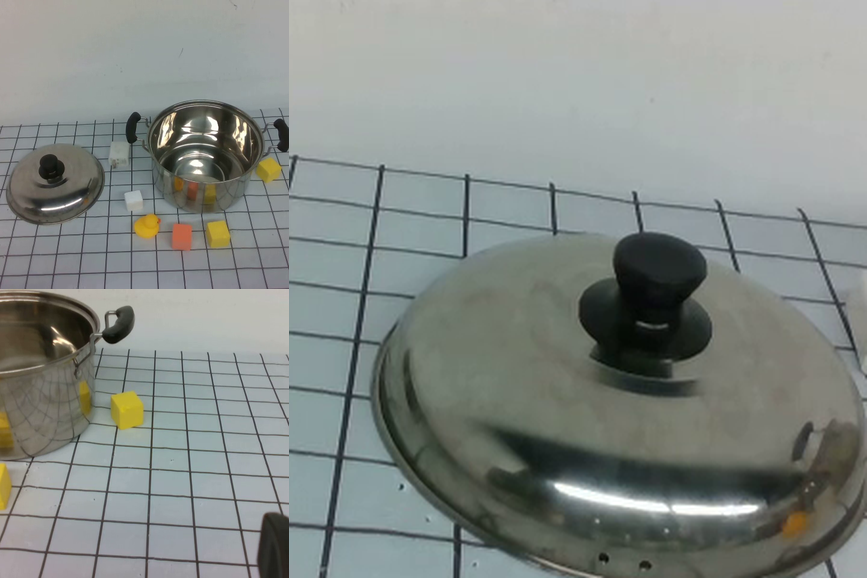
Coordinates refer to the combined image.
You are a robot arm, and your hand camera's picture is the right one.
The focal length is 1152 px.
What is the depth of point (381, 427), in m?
0.50
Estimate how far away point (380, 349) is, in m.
0.54
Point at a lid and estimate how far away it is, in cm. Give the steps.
Pixel: (625, 421)
Endpoints: (374, 413), (863, 413)
Size in the image = 863 - 374 = 489 px
Actual size ≈ 21.2 cm
Depth = focal length * actual size / size in the image = 1152 * 21.2 / 489 = 49.9 cm
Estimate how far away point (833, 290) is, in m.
0.65
